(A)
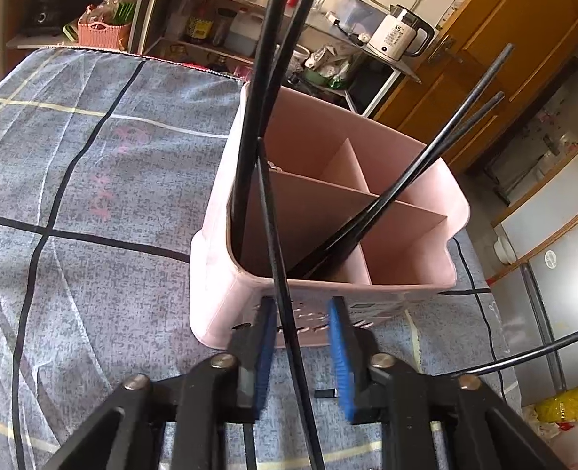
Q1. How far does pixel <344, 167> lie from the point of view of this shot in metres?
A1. 0.168 m

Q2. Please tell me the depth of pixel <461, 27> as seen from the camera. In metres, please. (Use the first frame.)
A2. 0.860 m

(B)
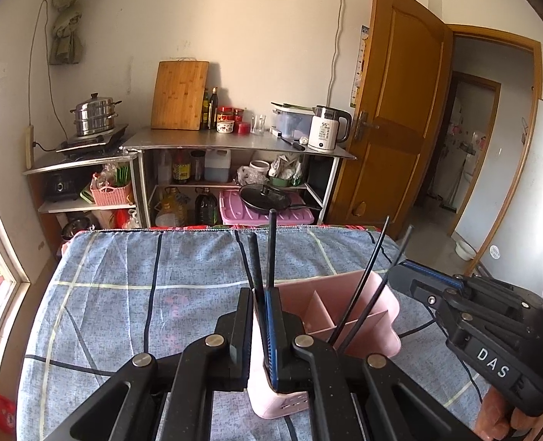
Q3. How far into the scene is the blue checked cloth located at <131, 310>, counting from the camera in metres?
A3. 0.290 m

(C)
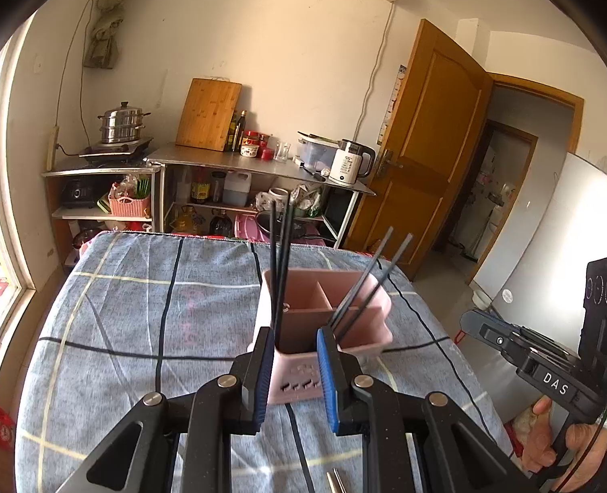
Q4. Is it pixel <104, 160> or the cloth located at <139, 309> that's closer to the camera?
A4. The cloth located at <139, 309>

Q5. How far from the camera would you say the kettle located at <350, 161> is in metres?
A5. 1.211 m

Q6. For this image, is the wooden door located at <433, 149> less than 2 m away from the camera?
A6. Yes

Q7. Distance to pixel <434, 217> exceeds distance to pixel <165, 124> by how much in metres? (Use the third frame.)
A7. 0.484 m

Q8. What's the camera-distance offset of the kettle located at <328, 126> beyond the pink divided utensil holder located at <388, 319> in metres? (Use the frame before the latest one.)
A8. 0.886 m

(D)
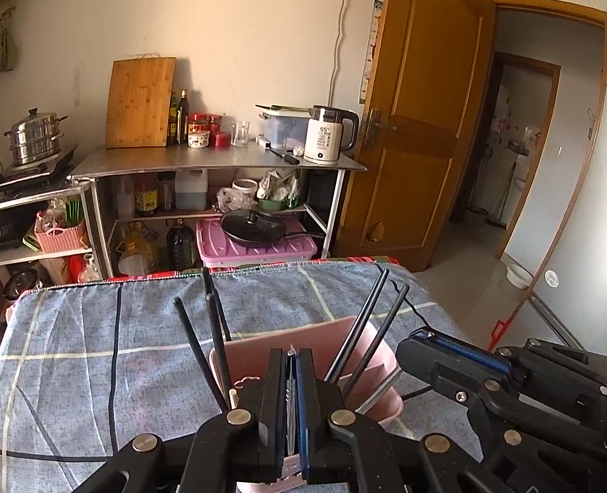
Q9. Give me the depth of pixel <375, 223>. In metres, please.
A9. 1.636 m

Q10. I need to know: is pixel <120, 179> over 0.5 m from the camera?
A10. Yes

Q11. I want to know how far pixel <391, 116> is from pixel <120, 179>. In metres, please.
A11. 1.283 m

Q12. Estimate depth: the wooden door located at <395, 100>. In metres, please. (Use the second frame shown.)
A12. 1.178 m

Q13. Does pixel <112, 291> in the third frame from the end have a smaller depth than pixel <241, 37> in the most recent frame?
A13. Yes

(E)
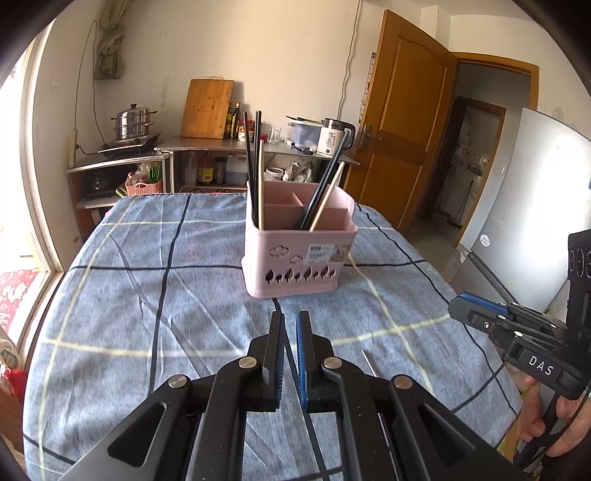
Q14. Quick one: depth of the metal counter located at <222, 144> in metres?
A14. 1.172 m

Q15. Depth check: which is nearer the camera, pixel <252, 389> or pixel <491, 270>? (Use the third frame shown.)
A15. Pixel <252, 389>

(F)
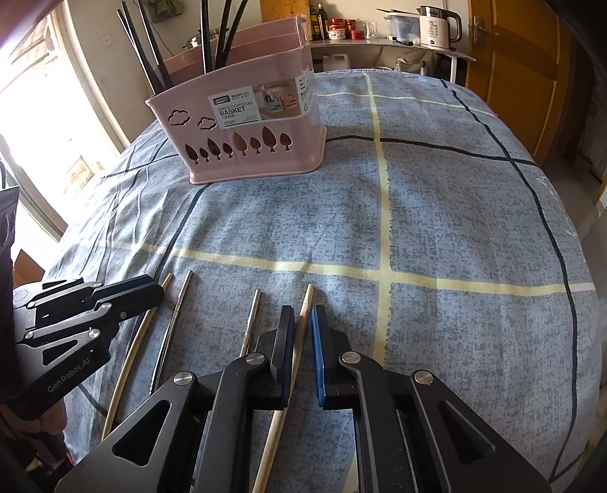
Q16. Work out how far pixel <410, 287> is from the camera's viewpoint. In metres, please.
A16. 0.123 m

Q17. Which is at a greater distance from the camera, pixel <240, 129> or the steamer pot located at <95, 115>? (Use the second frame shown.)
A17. Pixel <240, 129>

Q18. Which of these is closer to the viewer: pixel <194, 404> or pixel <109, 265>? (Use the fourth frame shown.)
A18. Pixel <194, 404>

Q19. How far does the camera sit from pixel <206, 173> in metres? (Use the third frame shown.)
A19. 1.362 m

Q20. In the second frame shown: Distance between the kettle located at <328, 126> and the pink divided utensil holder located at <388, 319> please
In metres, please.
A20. 1.072 m

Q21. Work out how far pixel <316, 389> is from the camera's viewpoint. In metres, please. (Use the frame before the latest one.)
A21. 0.070 m

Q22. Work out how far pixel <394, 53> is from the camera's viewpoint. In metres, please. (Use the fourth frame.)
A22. 1.143 m

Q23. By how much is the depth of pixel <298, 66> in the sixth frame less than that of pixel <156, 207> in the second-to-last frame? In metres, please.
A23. 0.346 m

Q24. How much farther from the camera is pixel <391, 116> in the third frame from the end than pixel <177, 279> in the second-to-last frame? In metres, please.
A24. 1.000 m

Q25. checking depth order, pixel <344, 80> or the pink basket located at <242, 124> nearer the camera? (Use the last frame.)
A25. The pink basket located at <242, 124>

